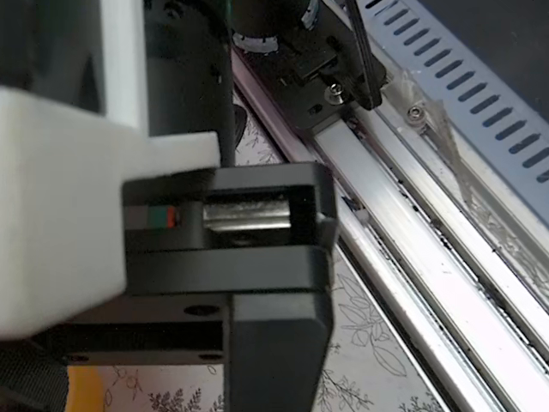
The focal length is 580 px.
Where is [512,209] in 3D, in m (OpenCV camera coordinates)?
(0.129, 0.002, 0.358)

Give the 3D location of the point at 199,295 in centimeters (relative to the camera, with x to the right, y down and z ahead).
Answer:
(-1.6, 1.7, 11.6)

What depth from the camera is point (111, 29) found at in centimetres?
7.1

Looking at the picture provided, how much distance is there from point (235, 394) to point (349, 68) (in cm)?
32.4

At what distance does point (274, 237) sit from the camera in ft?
0.417

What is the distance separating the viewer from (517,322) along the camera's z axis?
13.41 inches

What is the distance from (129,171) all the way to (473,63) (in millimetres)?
367

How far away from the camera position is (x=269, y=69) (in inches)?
16.38

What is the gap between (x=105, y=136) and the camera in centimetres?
6.4

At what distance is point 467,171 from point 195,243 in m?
0.284

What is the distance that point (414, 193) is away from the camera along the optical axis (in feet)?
1.238

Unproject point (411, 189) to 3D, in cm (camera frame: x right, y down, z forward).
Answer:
(7.9, -0.9, 37.7)

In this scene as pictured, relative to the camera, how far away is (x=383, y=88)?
40.4 cm

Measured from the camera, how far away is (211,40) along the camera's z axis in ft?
0.545

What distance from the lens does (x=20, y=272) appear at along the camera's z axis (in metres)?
0.045

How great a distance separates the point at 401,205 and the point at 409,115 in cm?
5.7
